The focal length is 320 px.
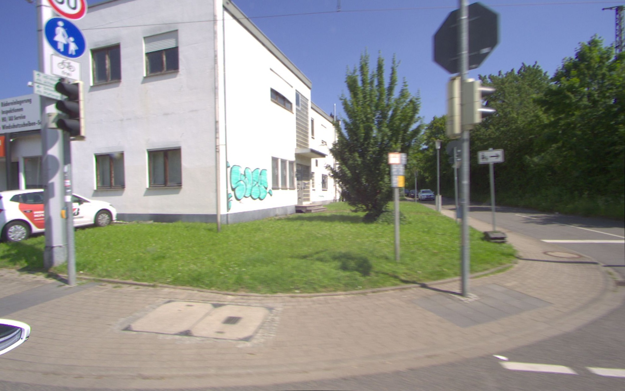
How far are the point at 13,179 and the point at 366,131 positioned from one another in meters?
19.0

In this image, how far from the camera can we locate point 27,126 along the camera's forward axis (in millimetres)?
14549

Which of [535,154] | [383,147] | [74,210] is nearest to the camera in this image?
[74,210]

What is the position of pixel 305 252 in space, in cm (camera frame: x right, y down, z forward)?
(-16, 103, 680)

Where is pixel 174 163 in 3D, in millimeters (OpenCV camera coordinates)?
(-5533, -1451, 12808)

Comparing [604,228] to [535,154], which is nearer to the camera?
[604,228]

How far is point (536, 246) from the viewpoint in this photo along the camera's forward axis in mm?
8684

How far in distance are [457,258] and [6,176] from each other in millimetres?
21944

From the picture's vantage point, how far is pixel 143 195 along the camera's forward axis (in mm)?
12822

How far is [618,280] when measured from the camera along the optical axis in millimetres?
5870

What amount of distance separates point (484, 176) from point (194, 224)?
38.3 m

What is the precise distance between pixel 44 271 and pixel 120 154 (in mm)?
8587

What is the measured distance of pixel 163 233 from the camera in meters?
8.62

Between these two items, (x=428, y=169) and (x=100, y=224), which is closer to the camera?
(x=100, y=224)

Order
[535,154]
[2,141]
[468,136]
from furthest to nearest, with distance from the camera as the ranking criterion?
[535,154]
[2,141]
[468,136]

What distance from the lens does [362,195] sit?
11983 millimetres

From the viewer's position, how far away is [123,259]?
621 cm

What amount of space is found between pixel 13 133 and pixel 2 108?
1442 mm

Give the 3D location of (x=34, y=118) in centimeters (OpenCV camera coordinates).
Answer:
(-1252, -359, 1439)

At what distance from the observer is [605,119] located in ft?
61.8

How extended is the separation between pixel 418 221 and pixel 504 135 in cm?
2241

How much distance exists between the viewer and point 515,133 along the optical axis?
29.2 m

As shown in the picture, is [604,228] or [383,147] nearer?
[383,147]
